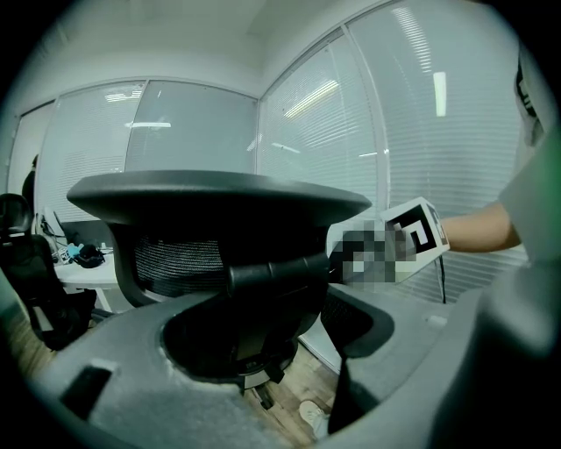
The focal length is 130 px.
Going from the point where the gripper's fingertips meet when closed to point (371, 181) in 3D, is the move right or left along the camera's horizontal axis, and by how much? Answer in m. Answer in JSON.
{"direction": "right", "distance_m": 0.384}

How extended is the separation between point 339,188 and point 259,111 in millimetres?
1338

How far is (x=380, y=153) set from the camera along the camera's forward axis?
443 mm

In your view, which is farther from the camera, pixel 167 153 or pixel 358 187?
pixel 167 153

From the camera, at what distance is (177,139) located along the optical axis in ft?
2.922

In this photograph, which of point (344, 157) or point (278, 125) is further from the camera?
point (278, 125)

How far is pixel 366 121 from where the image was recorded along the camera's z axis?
0.458 meters

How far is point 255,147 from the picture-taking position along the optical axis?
1.314 metres

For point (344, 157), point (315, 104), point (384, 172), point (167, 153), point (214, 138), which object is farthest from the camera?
point (214, 138)

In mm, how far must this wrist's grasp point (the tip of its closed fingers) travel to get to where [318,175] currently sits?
721

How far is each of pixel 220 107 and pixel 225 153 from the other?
528 millimetres

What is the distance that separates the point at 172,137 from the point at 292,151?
1.082 m

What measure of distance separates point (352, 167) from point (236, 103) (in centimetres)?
145.8

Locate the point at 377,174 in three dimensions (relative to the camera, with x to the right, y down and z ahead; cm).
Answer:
(40.9, -20.3, 47.1)

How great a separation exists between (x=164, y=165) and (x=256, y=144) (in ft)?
3.042

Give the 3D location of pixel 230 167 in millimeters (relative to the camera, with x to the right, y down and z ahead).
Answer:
(-497, -547, 1217)

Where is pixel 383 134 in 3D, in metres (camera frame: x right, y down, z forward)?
(0.436, -0.375, 0.416)

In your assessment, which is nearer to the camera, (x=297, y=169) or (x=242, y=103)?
(x=297, y=169)

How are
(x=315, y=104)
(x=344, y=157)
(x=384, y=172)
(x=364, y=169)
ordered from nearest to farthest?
1. (x=384, y=172)
2. (x=364, y=169)
3. (x=344, y=157)
4. (x=315, y=104)

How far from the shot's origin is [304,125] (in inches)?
29.90

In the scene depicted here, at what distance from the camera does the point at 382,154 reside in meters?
0.439

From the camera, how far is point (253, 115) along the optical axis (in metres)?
1.252

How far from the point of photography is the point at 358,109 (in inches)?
18.65

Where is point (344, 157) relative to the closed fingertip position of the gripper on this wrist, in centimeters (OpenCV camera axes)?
(30.6, -37.9, 47.4)

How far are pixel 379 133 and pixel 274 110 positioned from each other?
1.002 m

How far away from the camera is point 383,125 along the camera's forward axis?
1.333ft
